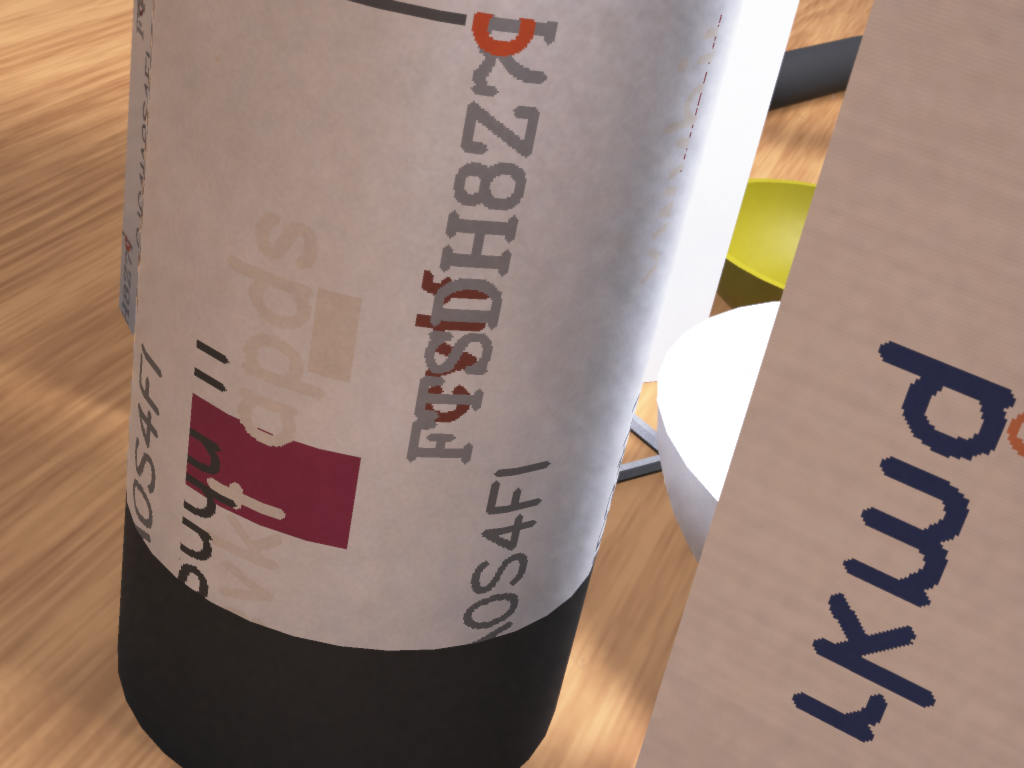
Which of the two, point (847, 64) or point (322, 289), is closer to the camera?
point (322, 289)

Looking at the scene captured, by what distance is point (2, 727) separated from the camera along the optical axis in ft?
0.822

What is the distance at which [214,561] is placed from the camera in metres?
0.225

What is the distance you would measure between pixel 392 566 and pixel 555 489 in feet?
0.093

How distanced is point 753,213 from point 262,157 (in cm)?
31.6

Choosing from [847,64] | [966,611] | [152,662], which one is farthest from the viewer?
[847,64]

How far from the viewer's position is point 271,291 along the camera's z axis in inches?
7.81

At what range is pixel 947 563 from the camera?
166mm

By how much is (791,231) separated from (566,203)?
0.309m

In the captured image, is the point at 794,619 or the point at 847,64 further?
the point at 847,64

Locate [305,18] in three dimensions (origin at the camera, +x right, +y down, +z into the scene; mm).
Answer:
(-26, -46, 179)

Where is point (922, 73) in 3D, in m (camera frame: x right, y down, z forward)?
(0.043, -0.032, 0.147)

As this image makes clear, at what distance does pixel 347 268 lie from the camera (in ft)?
0.633

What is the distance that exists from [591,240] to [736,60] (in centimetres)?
17.5

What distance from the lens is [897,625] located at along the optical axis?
0.564 ft

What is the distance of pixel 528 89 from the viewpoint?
18.1 centimetres

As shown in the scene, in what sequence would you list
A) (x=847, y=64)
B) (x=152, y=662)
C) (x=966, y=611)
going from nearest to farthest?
(x=966, y=611) < (x=152, y=662) < (x=847, y=64)

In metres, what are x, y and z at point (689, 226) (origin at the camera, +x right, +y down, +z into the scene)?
(0.048, -0.042, 0.378)

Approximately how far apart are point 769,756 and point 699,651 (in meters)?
0.017

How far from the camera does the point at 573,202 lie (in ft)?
0.633

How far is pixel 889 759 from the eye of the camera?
0.179 m
